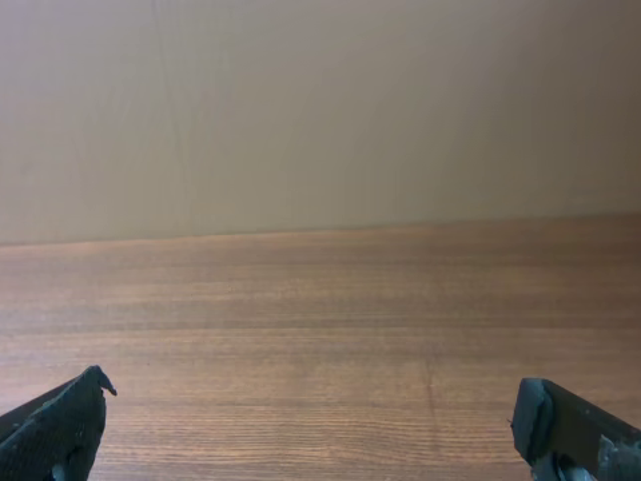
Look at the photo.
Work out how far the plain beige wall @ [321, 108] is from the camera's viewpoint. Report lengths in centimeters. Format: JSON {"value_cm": 56.4}
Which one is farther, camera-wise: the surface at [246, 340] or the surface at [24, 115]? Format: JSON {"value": "surface at [24, 115]"}
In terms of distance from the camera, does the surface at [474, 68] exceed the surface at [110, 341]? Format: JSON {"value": true}
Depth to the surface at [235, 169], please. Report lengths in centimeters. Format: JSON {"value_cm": 60.3}
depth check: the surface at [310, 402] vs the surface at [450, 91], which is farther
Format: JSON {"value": "surface at [450, 91]"}
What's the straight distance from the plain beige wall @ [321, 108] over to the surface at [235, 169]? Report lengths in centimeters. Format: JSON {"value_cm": 14.5}
